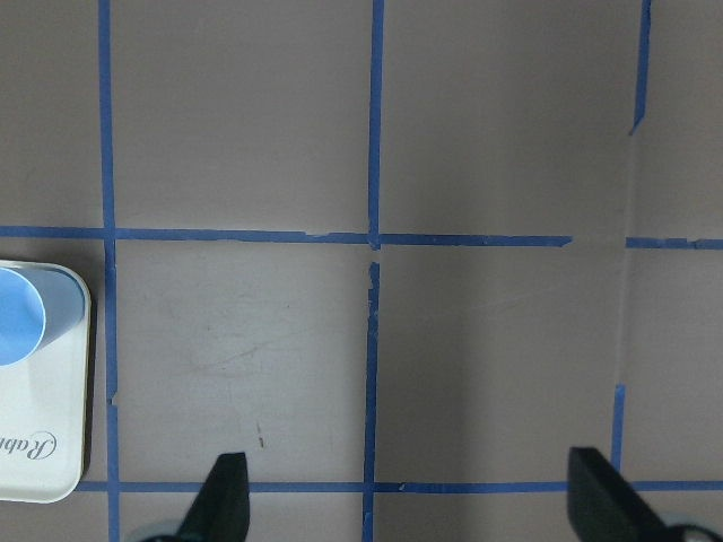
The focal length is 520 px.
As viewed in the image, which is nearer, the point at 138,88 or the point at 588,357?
the point at 138,88

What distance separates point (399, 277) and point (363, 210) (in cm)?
7.0

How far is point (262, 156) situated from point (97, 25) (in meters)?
0.18

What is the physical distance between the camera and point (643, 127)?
1.591 feet

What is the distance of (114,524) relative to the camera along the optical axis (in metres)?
0.50

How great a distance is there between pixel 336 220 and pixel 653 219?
29.8 cm

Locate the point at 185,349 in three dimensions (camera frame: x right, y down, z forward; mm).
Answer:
(-166, 71, 488)

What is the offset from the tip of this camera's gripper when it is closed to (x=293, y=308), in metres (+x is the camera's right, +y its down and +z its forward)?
(-0.079, -0.024, 0.328)

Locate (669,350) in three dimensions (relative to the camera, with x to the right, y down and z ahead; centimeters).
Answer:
(29.4, 7.5, 50.5)

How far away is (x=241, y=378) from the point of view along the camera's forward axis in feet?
1.61

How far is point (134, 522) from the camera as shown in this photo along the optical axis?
1.640 ft

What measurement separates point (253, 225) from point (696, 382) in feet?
1.48

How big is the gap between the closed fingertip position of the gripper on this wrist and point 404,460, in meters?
0.37

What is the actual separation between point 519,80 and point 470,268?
176 millimetres

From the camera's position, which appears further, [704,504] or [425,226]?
[704,504]

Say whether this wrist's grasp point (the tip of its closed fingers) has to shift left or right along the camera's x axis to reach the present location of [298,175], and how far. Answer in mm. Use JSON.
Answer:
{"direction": "left", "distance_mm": 72}

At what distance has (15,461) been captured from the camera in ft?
1.60

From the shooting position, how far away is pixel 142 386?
489 millimetres

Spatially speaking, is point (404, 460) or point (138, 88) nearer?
point (138, 88)

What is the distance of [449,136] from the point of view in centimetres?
47.9

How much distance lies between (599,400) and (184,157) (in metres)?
0.45

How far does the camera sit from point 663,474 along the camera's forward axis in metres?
0.52

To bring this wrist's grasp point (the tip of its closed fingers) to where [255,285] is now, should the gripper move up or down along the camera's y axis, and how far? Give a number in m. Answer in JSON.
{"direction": "up", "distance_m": 0.046}

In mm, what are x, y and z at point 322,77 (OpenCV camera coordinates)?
(-38, -176, 471)

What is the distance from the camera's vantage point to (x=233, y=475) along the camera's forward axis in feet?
0.43
